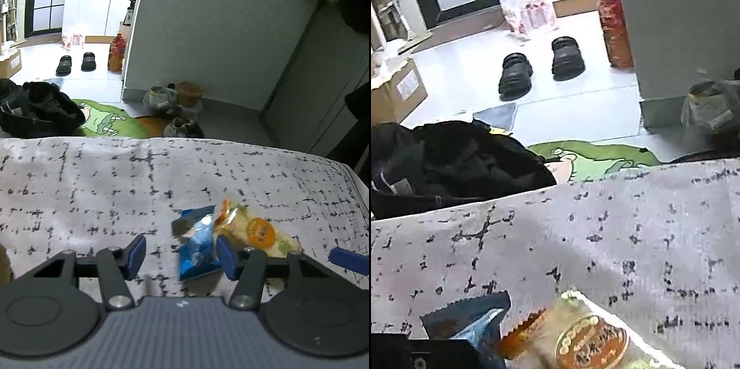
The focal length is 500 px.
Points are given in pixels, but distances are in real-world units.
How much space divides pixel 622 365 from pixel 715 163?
0.162 m

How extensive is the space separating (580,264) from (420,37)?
301.4 centimetres

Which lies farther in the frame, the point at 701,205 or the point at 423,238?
the point at 423,238

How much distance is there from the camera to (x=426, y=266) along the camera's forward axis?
12.54 inches

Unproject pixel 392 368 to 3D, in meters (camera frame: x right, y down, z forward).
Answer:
(-0.053, 0.054, 0.144)

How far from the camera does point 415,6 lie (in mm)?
3009

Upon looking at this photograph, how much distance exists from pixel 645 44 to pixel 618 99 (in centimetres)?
30.0

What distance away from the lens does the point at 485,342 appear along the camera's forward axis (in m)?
0.216

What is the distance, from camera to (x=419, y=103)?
1989 millimetres

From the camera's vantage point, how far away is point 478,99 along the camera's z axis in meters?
1.827

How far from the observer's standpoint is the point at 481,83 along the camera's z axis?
196.3 centimetres

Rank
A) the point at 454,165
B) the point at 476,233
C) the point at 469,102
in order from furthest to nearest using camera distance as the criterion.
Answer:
the point at 469,102 → the point at 454,165 → the point at 476,233

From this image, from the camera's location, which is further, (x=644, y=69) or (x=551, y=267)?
(x=644, y=69)

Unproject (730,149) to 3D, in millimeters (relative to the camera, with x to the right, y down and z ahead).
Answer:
(387, -86, 1086)

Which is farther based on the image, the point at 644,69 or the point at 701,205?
the point at 644,69

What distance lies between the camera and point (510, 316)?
258 mm

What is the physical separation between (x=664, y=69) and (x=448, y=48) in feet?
5.566

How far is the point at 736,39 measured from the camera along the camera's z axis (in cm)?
112.3

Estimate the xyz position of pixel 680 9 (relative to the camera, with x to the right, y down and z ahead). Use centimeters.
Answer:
(27.3, -41.9, 111.5)

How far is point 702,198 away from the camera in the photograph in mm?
278

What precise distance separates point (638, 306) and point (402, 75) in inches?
72.57

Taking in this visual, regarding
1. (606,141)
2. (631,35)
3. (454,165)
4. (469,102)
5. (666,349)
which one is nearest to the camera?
(666,349)

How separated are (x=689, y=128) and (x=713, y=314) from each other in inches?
38.96
